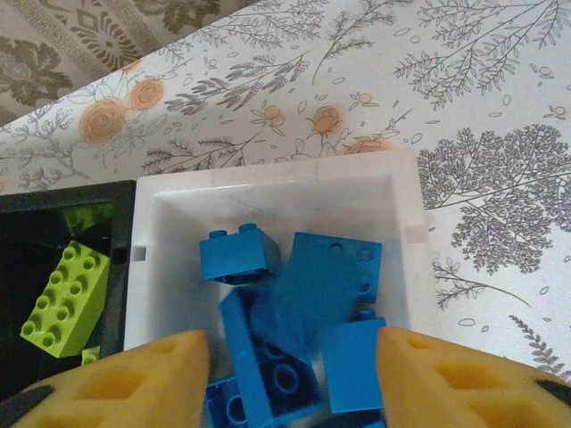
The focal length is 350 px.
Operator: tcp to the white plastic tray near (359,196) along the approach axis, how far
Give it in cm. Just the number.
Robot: 7.1
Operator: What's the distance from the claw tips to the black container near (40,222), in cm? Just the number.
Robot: 15.6
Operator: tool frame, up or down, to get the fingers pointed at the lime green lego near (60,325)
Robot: down
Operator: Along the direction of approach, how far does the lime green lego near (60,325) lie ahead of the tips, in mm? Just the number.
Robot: 90
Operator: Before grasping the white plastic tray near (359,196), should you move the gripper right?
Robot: Yes.
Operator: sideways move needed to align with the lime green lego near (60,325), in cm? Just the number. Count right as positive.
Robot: -13.7
